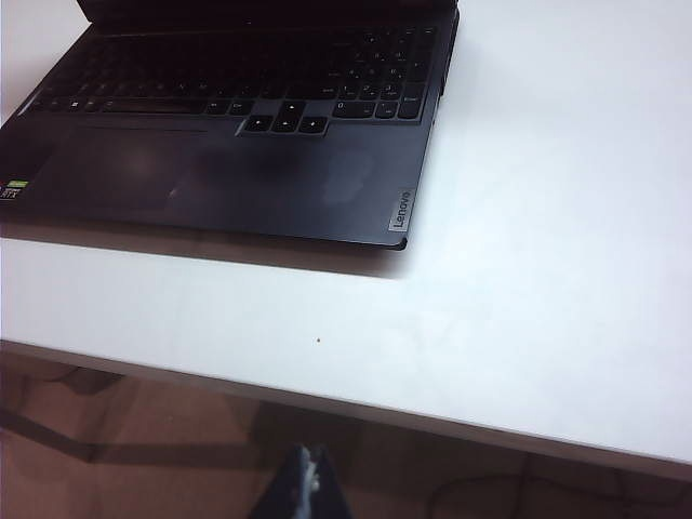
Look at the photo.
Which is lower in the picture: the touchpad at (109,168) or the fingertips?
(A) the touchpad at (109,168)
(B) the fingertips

B

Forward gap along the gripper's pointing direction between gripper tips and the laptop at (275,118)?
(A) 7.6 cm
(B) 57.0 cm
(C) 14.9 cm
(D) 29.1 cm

D

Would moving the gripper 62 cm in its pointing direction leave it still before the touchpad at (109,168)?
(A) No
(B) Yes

A

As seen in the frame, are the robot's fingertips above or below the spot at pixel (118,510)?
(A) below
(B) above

B

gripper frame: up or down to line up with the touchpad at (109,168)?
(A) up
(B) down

B

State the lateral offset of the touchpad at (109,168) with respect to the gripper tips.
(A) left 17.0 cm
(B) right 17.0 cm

A

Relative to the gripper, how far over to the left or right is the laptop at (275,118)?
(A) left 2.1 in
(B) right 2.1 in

A

